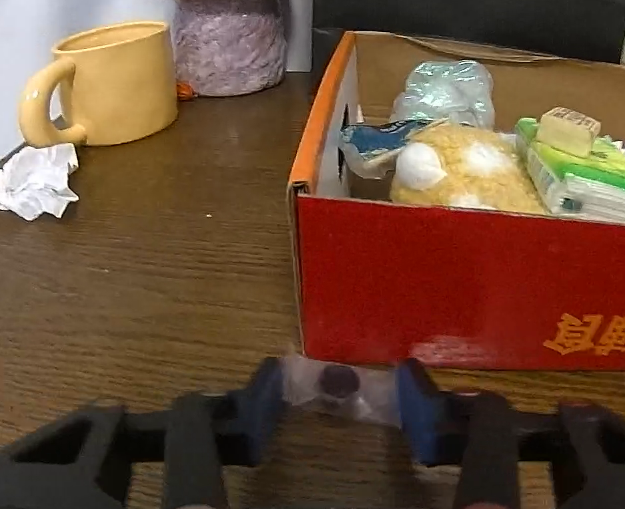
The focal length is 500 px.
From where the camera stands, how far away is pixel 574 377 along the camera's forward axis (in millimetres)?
168

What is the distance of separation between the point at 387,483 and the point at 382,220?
0.265ft

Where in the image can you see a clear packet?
(329, 387)

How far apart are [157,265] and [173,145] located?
0.459 ft

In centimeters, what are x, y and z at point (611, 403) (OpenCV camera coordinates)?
(11.2, 5.7, 15.7)

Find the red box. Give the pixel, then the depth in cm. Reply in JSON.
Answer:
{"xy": [545, 297], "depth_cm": 14.6}

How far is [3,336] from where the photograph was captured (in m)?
0.19

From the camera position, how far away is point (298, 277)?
6.21 inches

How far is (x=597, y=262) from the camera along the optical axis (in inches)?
5.30

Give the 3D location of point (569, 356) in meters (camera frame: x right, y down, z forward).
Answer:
(0.094, 0.038, 0.163)

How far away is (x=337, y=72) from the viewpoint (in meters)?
0.23

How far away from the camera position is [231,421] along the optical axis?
0.10 metres

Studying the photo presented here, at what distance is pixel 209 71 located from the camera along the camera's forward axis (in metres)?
0.41

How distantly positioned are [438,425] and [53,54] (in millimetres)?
360

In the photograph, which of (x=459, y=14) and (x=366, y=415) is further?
(x=459, y=14)

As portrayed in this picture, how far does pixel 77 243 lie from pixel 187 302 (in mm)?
86

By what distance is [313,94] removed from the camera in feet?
1.30

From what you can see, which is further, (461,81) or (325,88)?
(461,81)

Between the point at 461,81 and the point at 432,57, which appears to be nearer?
the point at 461,81
